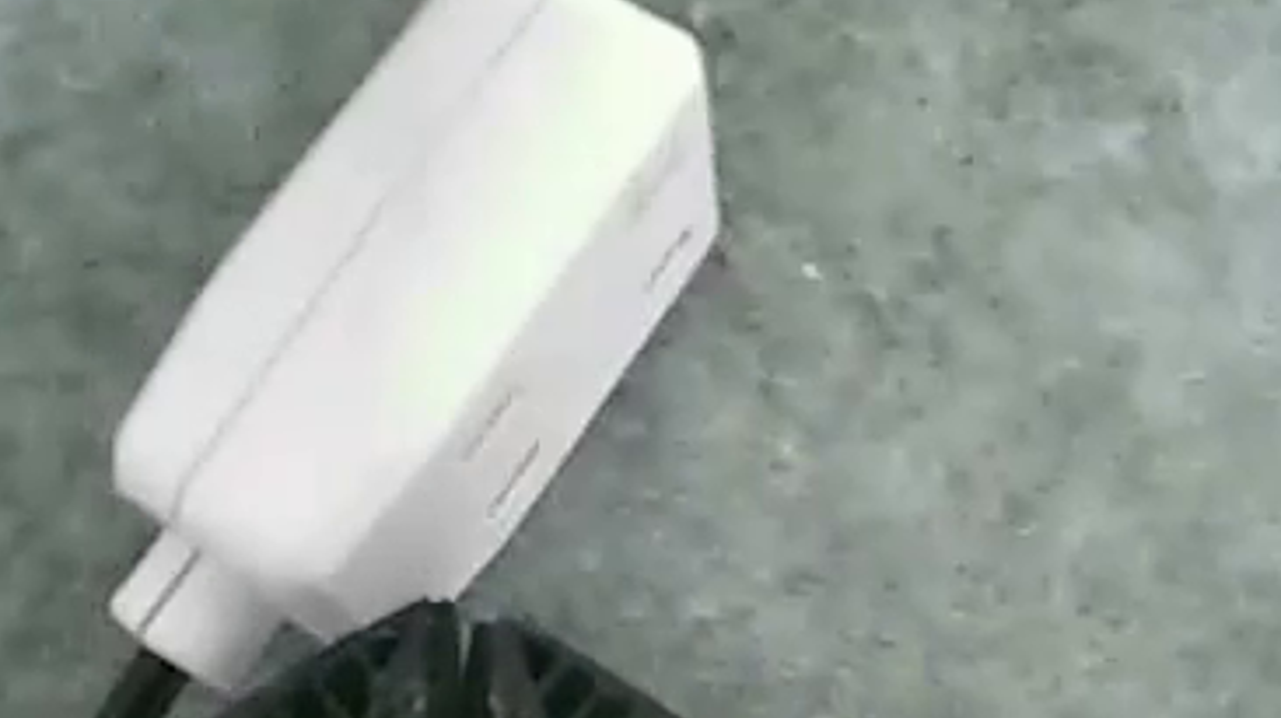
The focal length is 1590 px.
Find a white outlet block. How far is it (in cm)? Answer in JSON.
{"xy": [418, 302], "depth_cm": 12.1}
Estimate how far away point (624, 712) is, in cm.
11.4
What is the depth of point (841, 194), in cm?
15.0
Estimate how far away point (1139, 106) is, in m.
0.16
